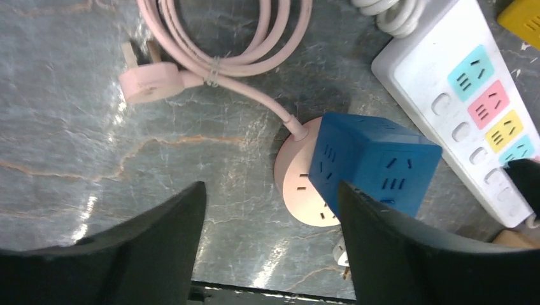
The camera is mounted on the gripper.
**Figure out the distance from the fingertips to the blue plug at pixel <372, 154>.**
roughly 2.4 inches

